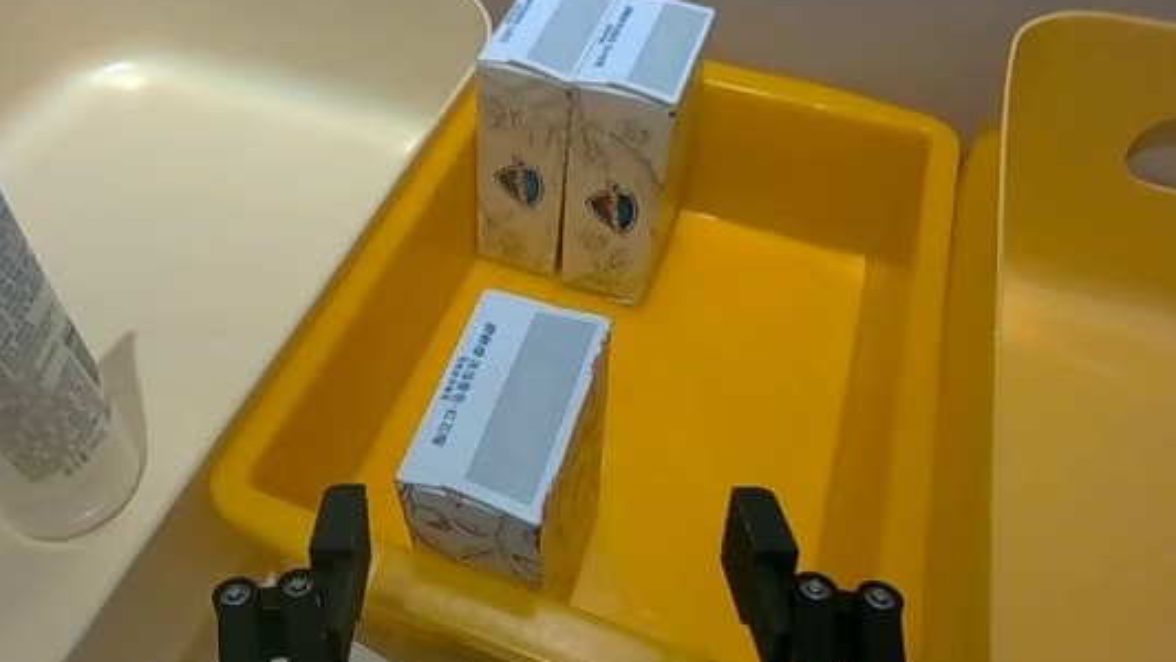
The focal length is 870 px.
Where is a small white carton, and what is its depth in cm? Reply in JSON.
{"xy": [499, 475], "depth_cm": 19.2}
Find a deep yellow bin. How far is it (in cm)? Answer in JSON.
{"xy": [773, 362], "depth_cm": 33.9}
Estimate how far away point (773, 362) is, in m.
0.339
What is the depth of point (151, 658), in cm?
23.5
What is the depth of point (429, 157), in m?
0.309
